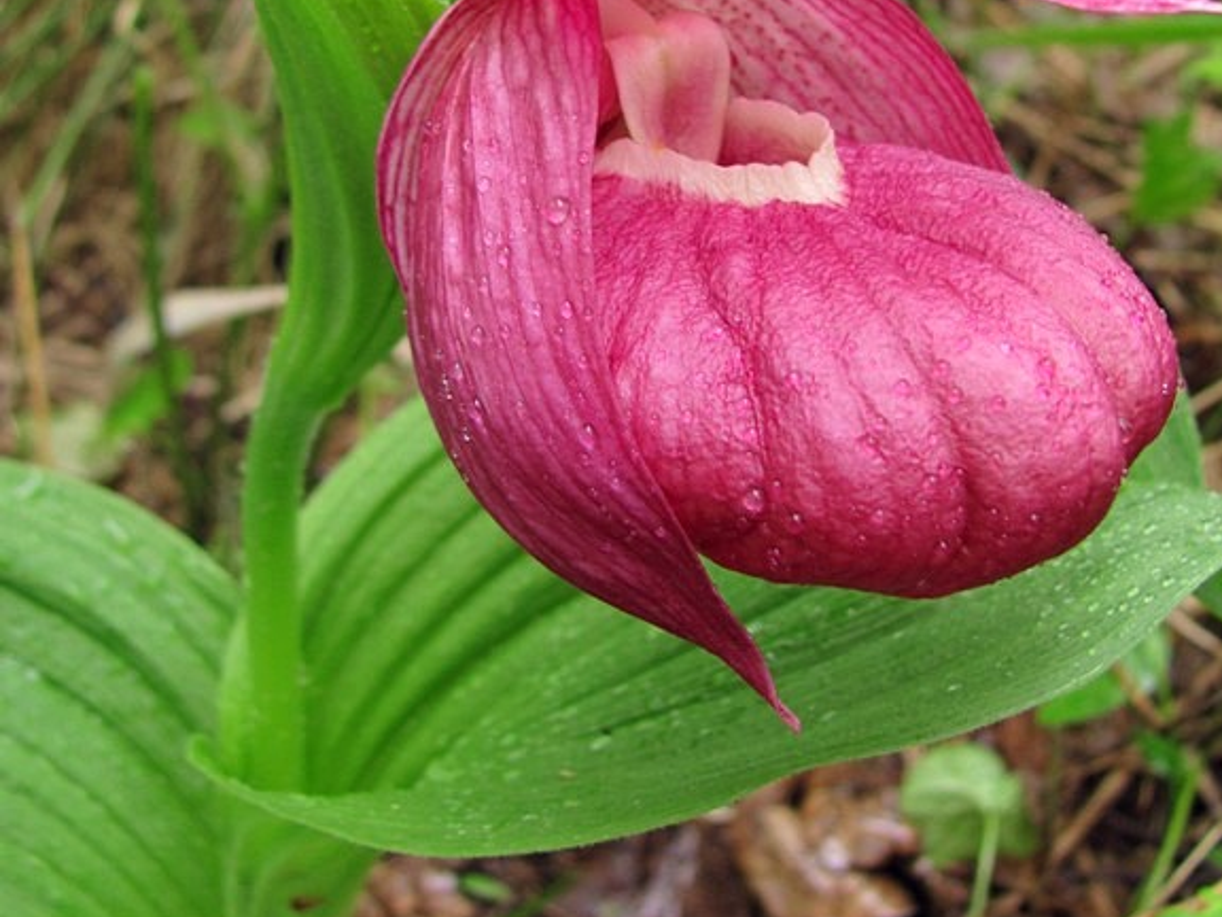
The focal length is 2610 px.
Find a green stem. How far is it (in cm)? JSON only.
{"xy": [272, 593], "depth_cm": 25.7}
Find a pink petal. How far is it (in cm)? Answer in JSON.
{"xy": [531, 302], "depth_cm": 20.7}
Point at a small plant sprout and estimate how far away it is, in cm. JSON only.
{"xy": [964, 833], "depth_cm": 30.6}
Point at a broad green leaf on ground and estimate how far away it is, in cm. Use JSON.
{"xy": [643, 703], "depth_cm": 24.5}
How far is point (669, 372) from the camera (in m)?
0.202
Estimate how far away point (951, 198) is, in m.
0.214
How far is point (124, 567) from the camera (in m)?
0.275
